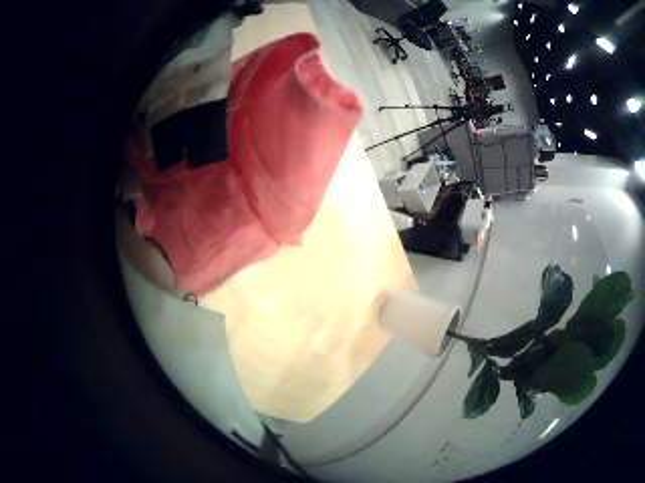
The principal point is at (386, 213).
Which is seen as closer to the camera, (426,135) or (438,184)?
(438,184)

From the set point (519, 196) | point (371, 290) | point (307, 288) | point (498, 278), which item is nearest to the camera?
point (307, 288)

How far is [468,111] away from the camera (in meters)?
1.041

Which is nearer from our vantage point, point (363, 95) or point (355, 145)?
point (355, 145)

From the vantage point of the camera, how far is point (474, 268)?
3.588 feet

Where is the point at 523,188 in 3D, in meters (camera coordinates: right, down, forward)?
(1.657, -0.301, 1.426)

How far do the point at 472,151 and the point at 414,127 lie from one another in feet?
2.851

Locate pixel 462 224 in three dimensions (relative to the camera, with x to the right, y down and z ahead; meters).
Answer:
(0.558, 0.086, 1.043)

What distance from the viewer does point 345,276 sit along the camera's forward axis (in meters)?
0.344

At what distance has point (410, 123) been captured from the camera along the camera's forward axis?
186.4 cm

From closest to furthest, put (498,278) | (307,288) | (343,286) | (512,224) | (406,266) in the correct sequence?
1. (307,288)
2. (343,286)
3. (406,266)
4. (498,278)
5. (512,224)

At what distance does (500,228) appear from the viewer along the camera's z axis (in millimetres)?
1287

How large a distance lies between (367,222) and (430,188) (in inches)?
51.41

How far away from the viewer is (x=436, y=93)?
103.67 inches

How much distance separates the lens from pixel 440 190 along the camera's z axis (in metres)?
1.571

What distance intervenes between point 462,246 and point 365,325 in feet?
3.389

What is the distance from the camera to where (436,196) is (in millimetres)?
1496

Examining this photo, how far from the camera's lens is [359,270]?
37.6 cm

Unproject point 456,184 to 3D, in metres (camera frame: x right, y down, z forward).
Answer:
(0.802, -0.331, 1.633)

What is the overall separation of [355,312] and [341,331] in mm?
64

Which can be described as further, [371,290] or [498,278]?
[498,278]

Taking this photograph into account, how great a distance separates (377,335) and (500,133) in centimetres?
204.4

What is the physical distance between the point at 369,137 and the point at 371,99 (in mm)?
469
